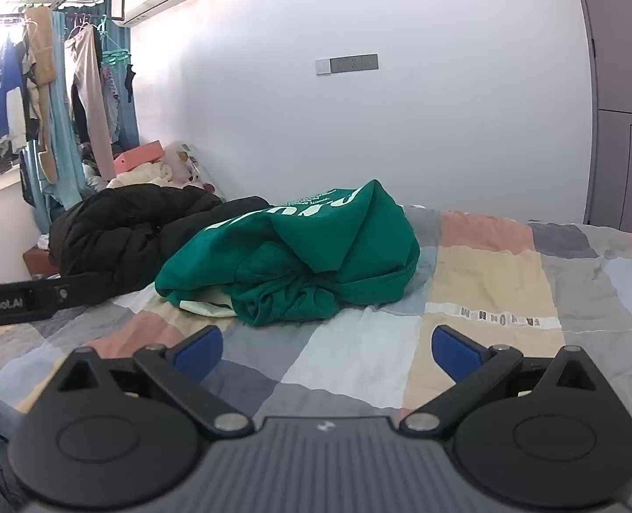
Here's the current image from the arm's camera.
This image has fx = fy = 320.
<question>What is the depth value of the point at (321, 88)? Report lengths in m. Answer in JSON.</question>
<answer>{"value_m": 1.702}</answer>
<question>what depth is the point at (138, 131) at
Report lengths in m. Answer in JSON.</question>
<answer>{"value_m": 2.234}</answer>
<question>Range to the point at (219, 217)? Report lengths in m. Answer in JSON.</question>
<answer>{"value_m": 0.857}</answer>
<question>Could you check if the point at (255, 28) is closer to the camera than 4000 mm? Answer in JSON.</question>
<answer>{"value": true}</answer>
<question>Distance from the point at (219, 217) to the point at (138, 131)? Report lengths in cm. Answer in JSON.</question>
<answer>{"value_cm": 203.2}</answer>
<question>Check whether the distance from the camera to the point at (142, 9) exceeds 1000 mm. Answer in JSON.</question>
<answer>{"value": true}</answer>
